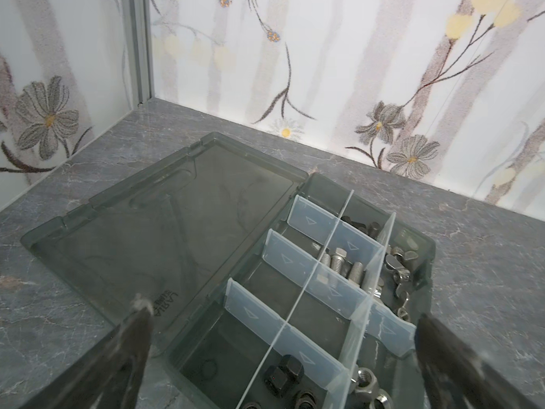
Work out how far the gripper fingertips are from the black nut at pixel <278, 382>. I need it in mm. about 182 mm
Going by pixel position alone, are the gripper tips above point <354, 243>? no
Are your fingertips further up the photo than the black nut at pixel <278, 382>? yes
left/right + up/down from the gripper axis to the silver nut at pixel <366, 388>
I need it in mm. right by 79 mm, down by 186 mm
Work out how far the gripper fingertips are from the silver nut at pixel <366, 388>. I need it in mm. about 214 mm
